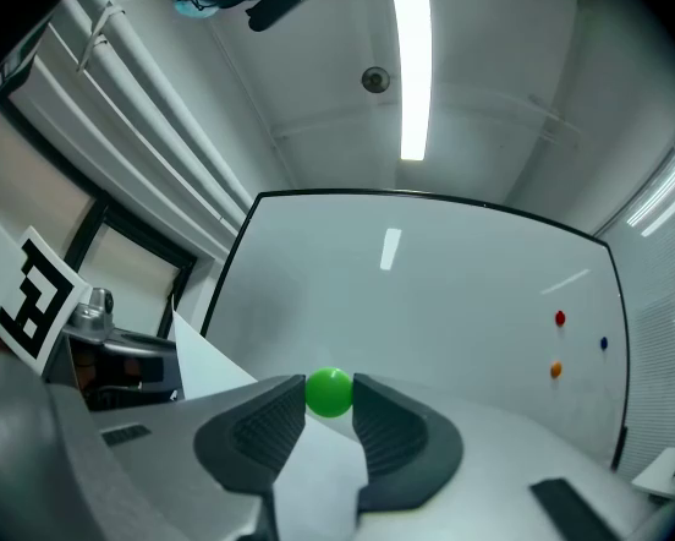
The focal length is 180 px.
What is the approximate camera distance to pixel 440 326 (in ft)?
0.96

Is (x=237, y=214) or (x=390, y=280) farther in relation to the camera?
(x=237, y=214)

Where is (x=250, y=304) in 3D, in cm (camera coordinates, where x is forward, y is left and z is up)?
(37.2, 19.0, -7.2)

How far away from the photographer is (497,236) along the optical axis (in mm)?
347

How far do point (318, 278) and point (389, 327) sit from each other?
167mm

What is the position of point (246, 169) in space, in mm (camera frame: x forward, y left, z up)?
(1523, 841, 963)

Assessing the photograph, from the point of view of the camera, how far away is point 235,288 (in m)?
0.40

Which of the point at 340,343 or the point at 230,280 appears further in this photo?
the point at 230,280

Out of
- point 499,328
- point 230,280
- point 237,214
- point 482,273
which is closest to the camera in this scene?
point 499,328

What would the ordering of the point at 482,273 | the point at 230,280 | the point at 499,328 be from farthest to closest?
the point at 230,280 → the point at 482,273 → the point at 499,328

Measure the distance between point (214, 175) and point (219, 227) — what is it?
0.59m

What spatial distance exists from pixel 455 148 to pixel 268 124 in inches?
74.69

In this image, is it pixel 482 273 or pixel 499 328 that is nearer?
pixel 499 328

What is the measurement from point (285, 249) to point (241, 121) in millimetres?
1754

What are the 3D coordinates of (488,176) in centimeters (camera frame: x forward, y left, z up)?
(165.6, -169.3, 107.6)

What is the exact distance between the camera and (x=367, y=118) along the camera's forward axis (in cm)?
147.6

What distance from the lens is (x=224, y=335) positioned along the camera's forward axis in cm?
34.9

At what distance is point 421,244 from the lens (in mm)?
368

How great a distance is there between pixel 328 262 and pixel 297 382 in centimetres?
30.1

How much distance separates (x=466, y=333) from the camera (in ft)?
0.91

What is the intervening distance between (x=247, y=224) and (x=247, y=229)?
0.02 meters

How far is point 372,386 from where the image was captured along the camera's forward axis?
3.51 inches

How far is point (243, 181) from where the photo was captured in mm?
1531
